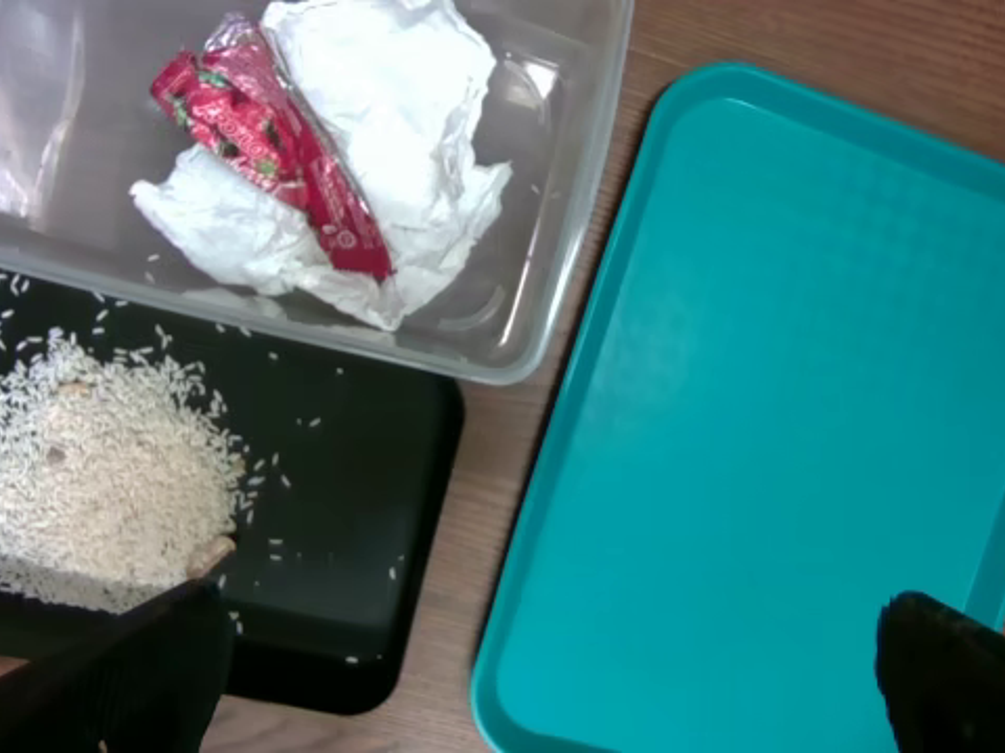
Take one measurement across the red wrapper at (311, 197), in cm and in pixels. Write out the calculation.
Physical size ≈ 12.5 cm
Endpoints: (200, 56), (372, 275)
Size in pixels = √((372 - 200)² + (275 - 56)²) = 278 px
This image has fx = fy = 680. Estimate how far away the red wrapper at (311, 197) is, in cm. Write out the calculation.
Depth = focal length × physical size / size in pixels = 680 × 12.5 / 278 = 30.6 cm
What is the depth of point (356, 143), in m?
0.329
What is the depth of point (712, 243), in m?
0.390
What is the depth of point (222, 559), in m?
0.366
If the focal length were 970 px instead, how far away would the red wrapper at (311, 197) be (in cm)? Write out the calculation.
Depth = focal length × physical size / size in pixels = 970 × 12.5 / 278 = 43.6 cm
